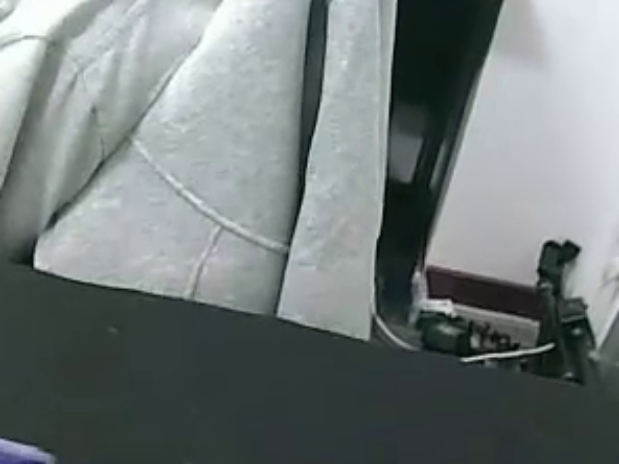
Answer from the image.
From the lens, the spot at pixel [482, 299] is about 2.12 metres away.
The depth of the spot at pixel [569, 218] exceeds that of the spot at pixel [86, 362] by 1.52 metres.
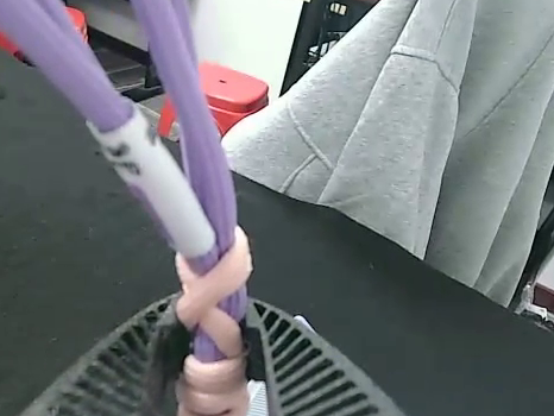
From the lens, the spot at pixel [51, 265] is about 0.38 metres away.
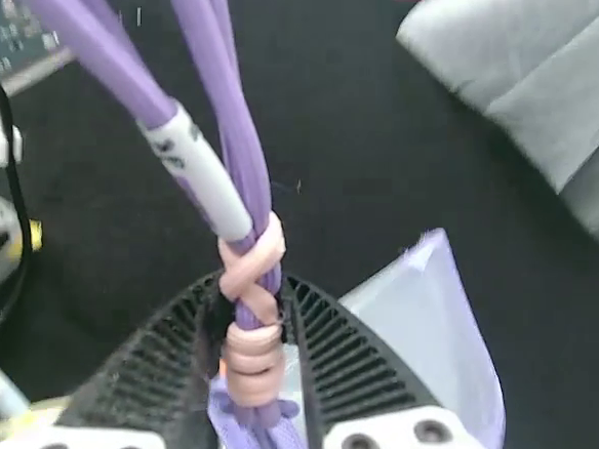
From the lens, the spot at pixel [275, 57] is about 0.44 metres away.
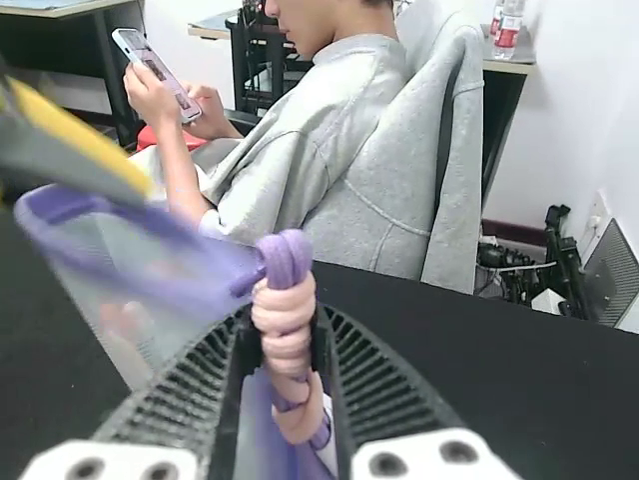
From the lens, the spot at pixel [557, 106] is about 1.64 metres away.
